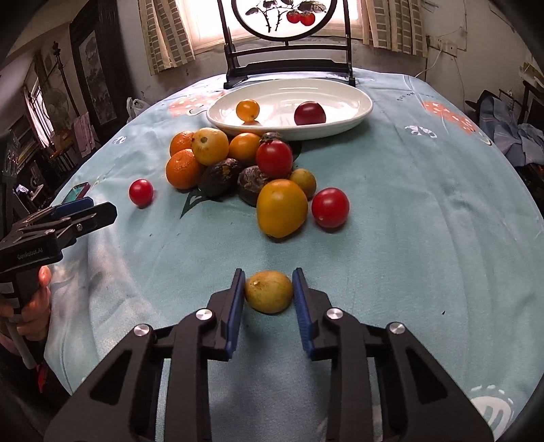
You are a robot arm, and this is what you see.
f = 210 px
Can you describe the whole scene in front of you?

A table with a pale blue-green cloth holds a cluster of red, orange and dark round fruits, with a white oval plate behind them carrying two more. A black gripper at the bottom has a round golden-orange fruit between its fingers, and another black device with a hand near it is at the left edge. Behind the table are a dark metal chair and a window with patterned curtains.

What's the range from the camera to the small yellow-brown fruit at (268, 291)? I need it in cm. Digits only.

10.6

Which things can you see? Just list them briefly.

Round fruits, white plate, tablecloth, black gripper, chair, curtains, hand.

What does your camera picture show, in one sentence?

It shows a black gripper around a round golden-orange fruit over a cloth-covered table, with more colourful fruits and a white plate further back.

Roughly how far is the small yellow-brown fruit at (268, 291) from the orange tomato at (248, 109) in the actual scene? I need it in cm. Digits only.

25.6

